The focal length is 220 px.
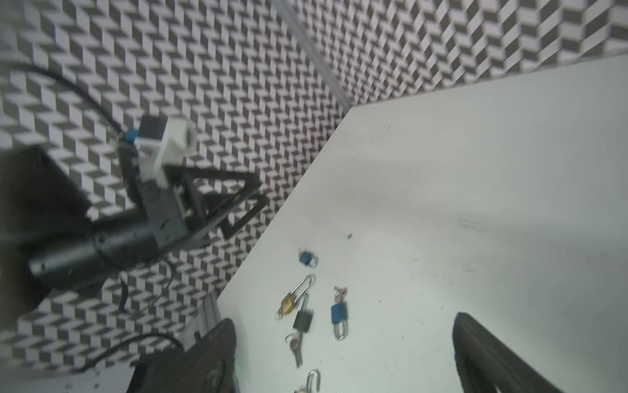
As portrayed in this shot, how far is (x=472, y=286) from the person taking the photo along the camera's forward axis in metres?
0.261

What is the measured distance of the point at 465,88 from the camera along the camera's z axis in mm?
453

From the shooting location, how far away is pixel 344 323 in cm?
33.6

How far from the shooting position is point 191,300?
640 mm

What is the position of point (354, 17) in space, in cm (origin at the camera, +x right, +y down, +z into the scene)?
(4.0, -42.2, 51.6)

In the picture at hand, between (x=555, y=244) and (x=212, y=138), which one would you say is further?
(x=212, y=138)

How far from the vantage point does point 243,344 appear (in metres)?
0.448

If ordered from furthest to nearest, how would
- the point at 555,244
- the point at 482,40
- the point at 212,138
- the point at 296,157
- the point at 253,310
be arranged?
the point at 296,157
the point at 212,138
the point at 253,310
the point at 482,40
the point at 555,244

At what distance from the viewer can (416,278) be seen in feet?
1.005

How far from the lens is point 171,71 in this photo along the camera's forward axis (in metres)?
0.514

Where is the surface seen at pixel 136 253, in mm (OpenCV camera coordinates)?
(-195, 40, 210)

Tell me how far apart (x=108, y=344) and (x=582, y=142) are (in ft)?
3.268

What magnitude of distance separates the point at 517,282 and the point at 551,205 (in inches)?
3.84

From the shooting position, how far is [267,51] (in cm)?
63.2

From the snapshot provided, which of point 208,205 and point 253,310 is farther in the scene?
point 253,310

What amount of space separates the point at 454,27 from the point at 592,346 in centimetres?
48.6

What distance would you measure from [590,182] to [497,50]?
28.8 cm

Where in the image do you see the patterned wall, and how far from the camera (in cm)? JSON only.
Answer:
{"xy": [238, 68], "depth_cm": 59.6}
